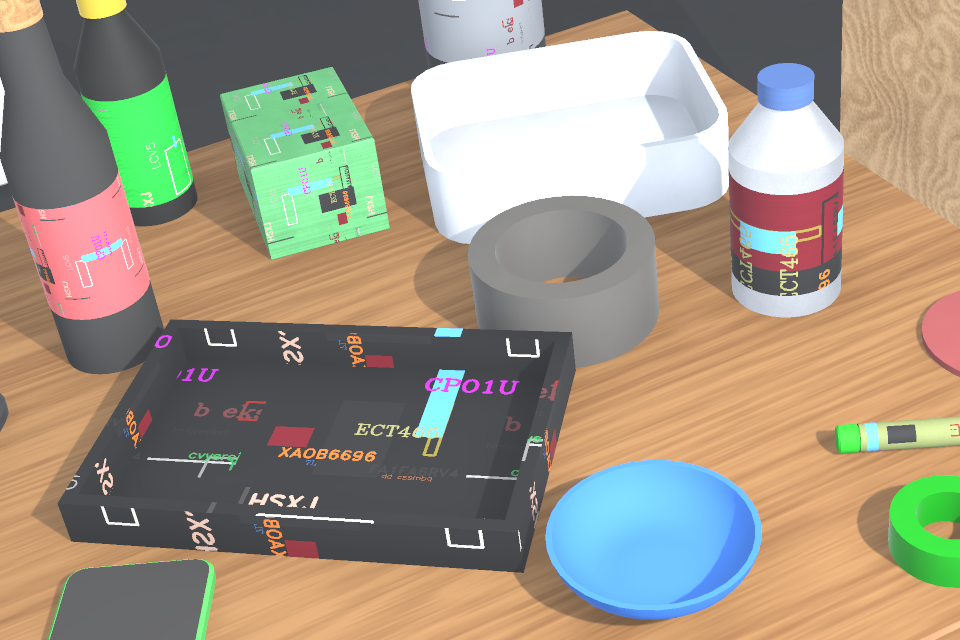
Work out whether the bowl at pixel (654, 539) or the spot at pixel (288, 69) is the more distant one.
spot at pixel (288, 69)

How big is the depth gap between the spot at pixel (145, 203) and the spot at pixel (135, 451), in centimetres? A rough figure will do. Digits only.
19

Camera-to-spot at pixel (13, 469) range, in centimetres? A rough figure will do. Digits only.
86

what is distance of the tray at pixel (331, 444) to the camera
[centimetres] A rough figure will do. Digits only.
84

